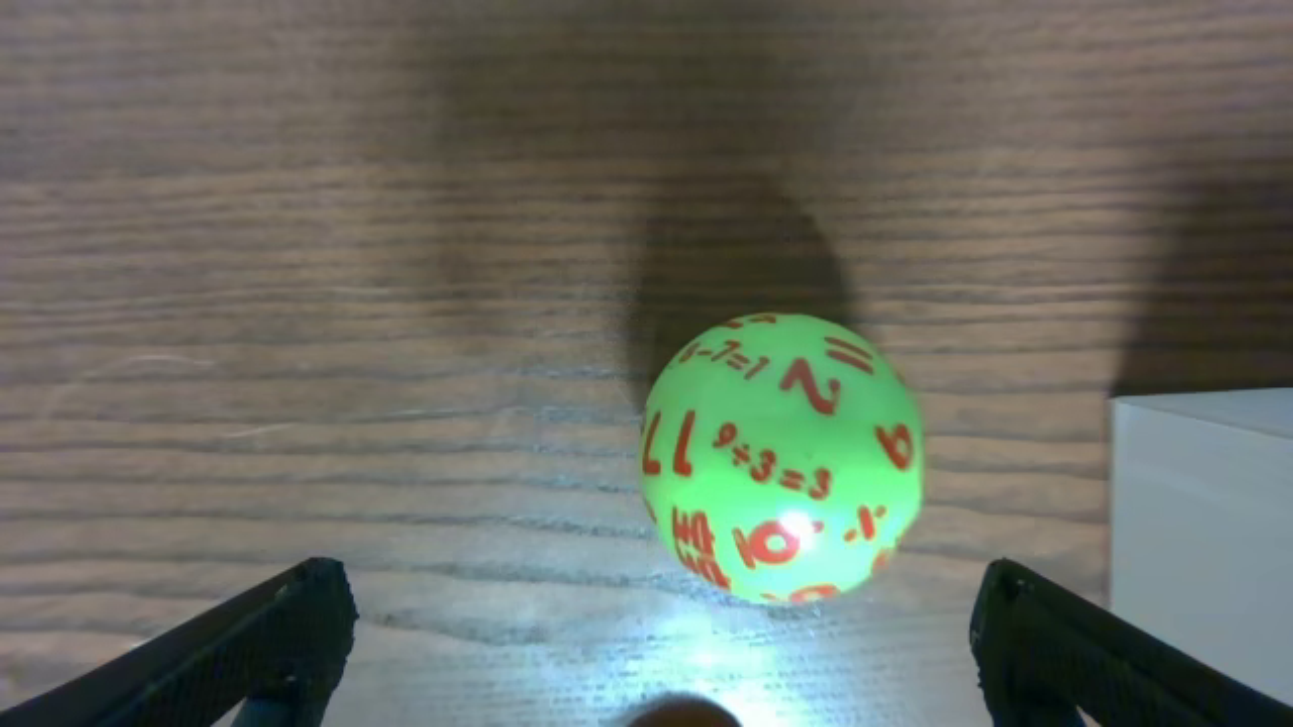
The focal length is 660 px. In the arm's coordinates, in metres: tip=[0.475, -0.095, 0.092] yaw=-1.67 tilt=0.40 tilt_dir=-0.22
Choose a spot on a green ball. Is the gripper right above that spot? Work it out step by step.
Green ball: at (782, 433)
Spot straight below the gripper: (636, 502)
Offset right in the picture ≈ 0.027 m
Offset up in the picture ≈ 0.019 m
Picture right, in the arm's axes = (cos(yaw), sin(yaw)) = (cos(-1.67), sin(-1.67)) = (-0.099, -0.995)
Picture up, in the arm's axes = (-sin(yaw), cos(yaw)) = (0.995, -0.099)
Move = offset right * picture right + offset up * picture up = 0.027 * (-0.099, -0.995) + 0.019 * (0.995, -0.099) = (0.016, -0.029) m
New position = tip + move = (0.475, -0.095) + (0.016, -0.029) = (0.491, -0.124) m
Length of the move = sqrt(0.016^2 + (-0.029)^2) = 0.033 m
Lined up (within 0.02 m)? 0.033 >= 0.02, so no
